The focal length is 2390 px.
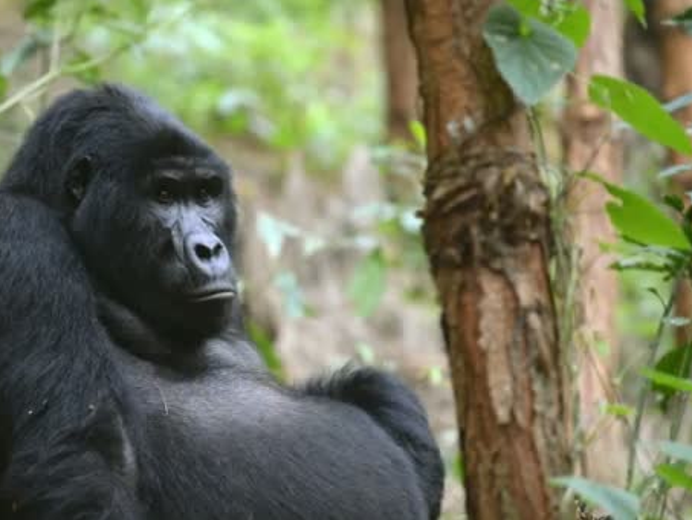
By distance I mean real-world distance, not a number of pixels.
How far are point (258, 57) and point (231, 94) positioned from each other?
86.0 inches

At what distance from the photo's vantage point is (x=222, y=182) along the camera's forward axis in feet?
23.3

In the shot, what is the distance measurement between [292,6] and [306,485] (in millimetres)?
18846

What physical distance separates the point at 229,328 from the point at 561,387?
7.55 feet

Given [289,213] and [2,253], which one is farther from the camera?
[289,213]

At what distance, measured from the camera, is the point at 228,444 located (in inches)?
250

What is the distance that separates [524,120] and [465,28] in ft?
0.87

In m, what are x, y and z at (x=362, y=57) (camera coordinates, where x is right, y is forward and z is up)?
(0.20, 28.87, 2.44)

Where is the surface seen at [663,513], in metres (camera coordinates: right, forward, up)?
(0.70, 5.32, -0.56)

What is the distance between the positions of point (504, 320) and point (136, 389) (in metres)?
1.26

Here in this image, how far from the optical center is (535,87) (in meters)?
5.29

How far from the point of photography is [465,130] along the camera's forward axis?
18.5ft

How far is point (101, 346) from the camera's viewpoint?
6.00 meters

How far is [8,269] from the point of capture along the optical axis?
237 inches

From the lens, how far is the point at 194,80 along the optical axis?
2012 centimetres

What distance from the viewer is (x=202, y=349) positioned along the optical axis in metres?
7.03

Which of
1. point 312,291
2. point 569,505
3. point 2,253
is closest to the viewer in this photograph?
point 569,505

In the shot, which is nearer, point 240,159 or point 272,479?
point 272,479

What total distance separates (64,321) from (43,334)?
0.09m

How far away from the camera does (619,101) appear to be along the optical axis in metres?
5.37

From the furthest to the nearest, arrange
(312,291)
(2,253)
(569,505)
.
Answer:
(312,291)
(2,253)
(569,505)

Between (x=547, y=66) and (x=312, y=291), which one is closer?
(x=547, y=66)

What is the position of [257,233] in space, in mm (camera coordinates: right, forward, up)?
(-512, 13814, 154)
